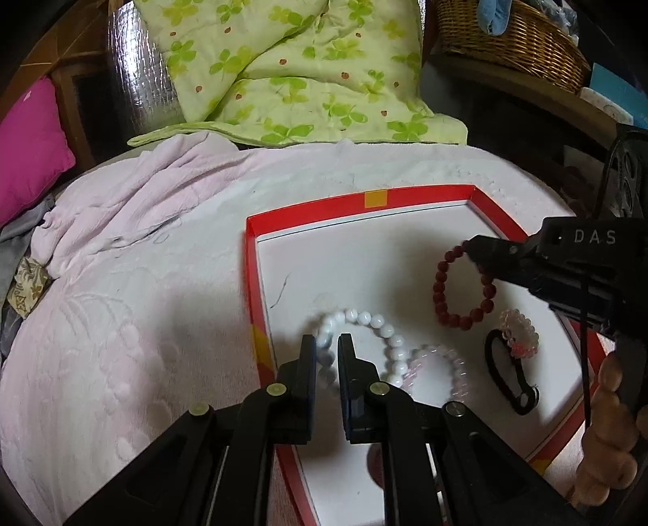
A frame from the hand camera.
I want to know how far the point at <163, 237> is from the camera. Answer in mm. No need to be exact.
Around 269 millimeters.
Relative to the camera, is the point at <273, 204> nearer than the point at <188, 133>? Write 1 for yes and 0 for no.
1
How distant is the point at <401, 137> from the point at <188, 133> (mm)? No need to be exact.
425 millimeters
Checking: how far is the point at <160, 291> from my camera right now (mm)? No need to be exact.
About 198 millimeters from the camera.
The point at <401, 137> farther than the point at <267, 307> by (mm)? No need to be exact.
About 253 millimeters further away.
